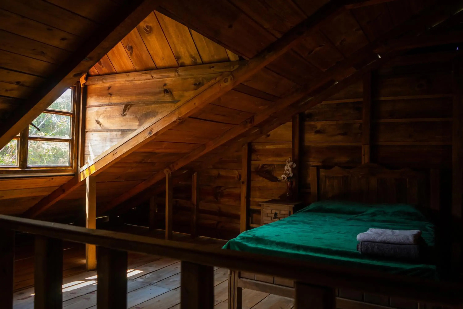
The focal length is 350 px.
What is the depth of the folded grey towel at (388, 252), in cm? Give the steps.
Edge pixels: (357, 248), (420, 252)
Physical span ~ 37.5 cm
Span in pixels = sqrt((420 - 357)**2 + (252 - 248)**2) = 63 px
Distance = focal length * physical span / span in pixels = 350 * 37.5 / 63 = 208.3 cm
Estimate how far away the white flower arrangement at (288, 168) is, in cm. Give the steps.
Edge pixels: (290, 158), (282, 181)
Physical span ~ 29.8 cm
Span in pixels = sqrt((290 - 282)**2 + (181 - 158)**2) = 24 px
Distance = focal length * physical span / span in pixels = 350 * 29.8 / 24 = 434.6 cm
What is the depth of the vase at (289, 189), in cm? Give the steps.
Edge pixels: (289, 179), (289, 200)
Physical span ~ 24.5 cm
Span in pixels = 200 - 179 = 21 px
Distance = focal length * physical span / span in pixels = 350 * 24.5 / 21 = 408.3 cm
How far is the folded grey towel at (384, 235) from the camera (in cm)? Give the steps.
Edge pixels: (357, 234), (418, 237)
Physical span ~ 37.0 cm
Span in pixels = sqrt((418 - 357)**2 + (237 - 234)**2) = 61 px
Distance = focal length * physical span / span in pixels = 350 * 37.0 / 61 = 212.3 cm
